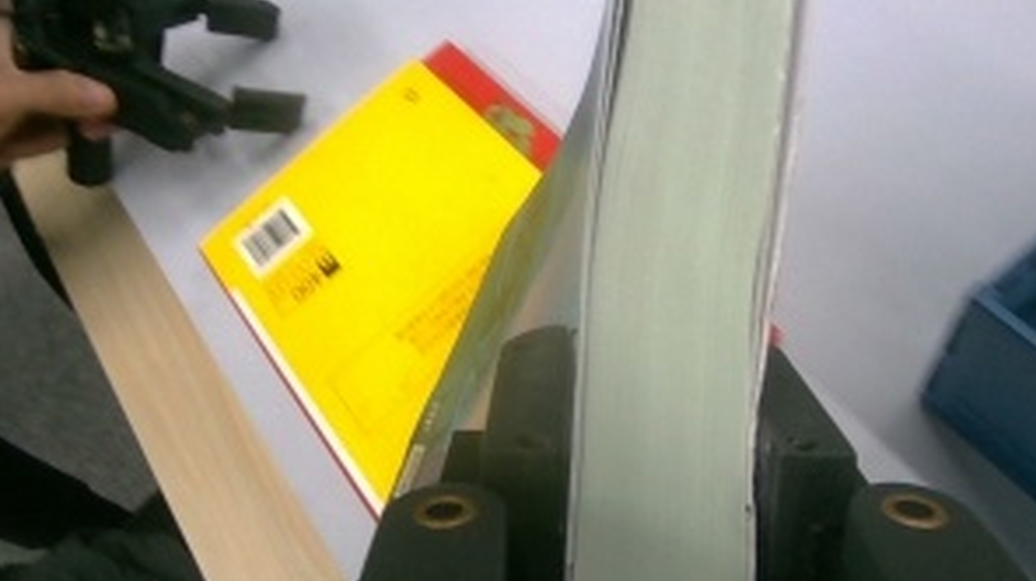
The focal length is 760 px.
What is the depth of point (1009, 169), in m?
0.313
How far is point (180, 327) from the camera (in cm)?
42.2
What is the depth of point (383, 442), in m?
0.311
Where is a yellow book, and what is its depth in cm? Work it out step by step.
Location: (348, 253)
Edge pixels: (285, 377), (530, 163)
Size in the image = √((530 - 285)² + (377 - 163)²) = 325 px
Real size ≈ 14.5 cm
Distance from the camera = focal length × real size / size in the image = 760 × 14.5 / 325 = 33.9 cm
